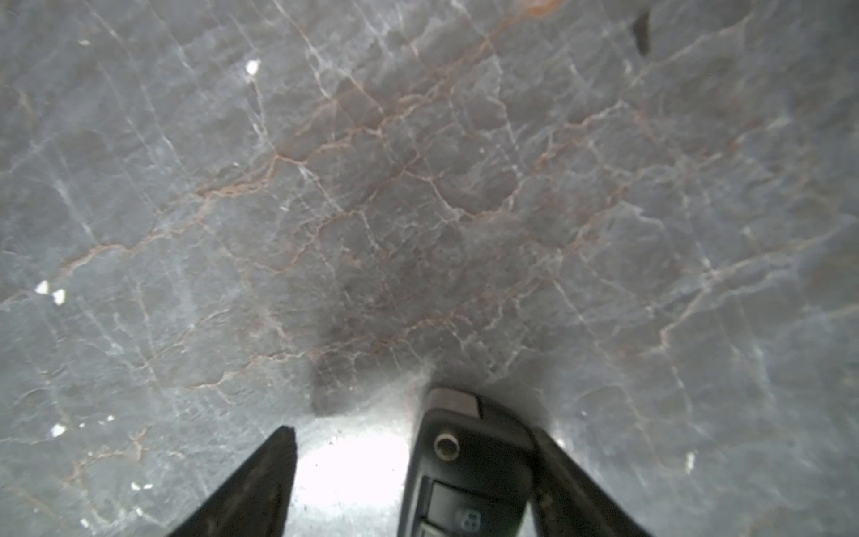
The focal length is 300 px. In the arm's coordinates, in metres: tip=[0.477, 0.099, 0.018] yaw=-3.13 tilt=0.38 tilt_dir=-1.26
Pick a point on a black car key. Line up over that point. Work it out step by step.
Black car key: pixel (469, 469)
Going straight down, the gripper lands at: (415, 440)
Gap right in the picture ≈ 0.015 m
Gap up in the picture ≈ 0.005 m, ignoring height (the point only appears below the landing spot because of the viewpoint)
Picture right, in the arm's axes = (cos(yaw), sin(yaw)) = (cos(-3.13), sin(-3.13)) = (-1.000, -0.012)
Picture up, in the arm's axes = (-sin(yaw), cos(yaw)) = (0.012, -1.000)
Move = gap right * picture right + gap up * picture up = 0.015 * (-1.000, -0.012) + 0.005 * (0.012, -1.000) = (-0.015, -0.005) m
Target = tip + move = (0.477, 0.099) + (-0.015, -0.005) = (0.462, 0.094) m
Distance to move = sqrt((-0.015)^2 + (-0.005)^2) = 0.016 m
Already lined up (within 0.02 m)? 0.016 < 0.02, so yes
